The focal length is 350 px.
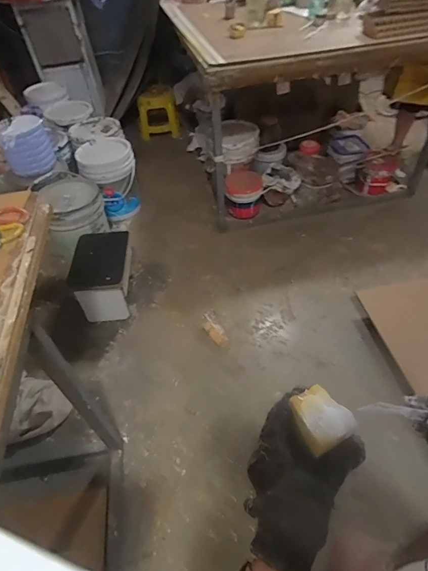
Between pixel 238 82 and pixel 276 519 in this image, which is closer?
pixel 276 519

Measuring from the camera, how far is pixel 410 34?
4.670 ft

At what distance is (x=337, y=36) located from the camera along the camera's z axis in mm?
1557

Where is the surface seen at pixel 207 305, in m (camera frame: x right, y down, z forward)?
(-0.027, 0.093, 1.615)

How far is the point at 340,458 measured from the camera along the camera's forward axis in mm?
309

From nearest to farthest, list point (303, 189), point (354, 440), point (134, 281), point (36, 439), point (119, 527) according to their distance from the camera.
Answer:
point (354, 440)
point (119, 527)
point (36, 439)
point (134, 281)
point (303, 189)

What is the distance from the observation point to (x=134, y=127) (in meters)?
2.535

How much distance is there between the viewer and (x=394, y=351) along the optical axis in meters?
1.468

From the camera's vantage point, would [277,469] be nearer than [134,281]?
Yes

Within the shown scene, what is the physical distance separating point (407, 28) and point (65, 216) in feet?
5.282

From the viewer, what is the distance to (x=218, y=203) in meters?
2.017

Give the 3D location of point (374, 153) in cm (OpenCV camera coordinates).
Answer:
(95.0, -78.2, 208.9)

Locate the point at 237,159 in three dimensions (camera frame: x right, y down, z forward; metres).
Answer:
(0.130, -0.689, 1.928)

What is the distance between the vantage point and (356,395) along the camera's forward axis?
141.6cm

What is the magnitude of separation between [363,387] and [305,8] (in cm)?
183.5

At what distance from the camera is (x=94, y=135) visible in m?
2.035

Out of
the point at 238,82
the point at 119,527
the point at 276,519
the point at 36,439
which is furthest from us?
the point at 238,82

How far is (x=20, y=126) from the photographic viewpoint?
1.782 meters

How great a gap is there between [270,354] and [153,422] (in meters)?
0.546

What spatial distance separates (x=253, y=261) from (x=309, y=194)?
0.581 metres

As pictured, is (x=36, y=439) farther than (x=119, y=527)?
Yes

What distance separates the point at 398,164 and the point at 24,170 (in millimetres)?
2070

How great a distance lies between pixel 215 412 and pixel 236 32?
5.326ft
